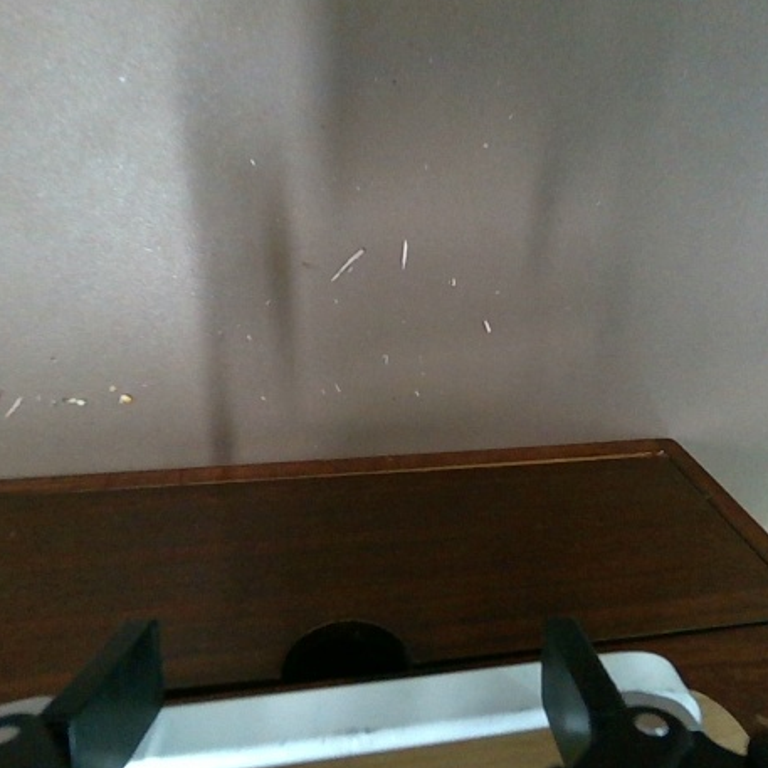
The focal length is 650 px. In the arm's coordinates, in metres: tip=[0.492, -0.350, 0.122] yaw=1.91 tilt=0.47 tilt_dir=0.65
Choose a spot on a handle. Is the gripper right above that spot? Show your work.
Handle: at (404, 720)
Spot straight below the gripper: (350, 645)
Gap right in the image ~ 0.010 m
Gap up in the image ~ -0.001 m
Image right, in the arm's axes = (cos(yaw), sin(yaw)) = (cos(1.91), sin(1.91)) = (-0.333, 0.943)
Image up, in the arm's axes = (-sin(yaw), cos(yaw)) = (-0.943, -0.333)
Move = gap right * image right + gap up * image up = 0.010 * (-0.333, 0.943) + (-0.001) * (-0.943, -0.333) = (-0.002, 0.010) m
Target = tip + move = (0.492, -0.350) + (-0.002, 0.010) = (0.490, -0.340) m
Length of the move = sqrt((-0.002)**2 + 0.010**2) = 0.010 m
Lined up (within 0.02 m)? 0.010 < 0.02, so yes
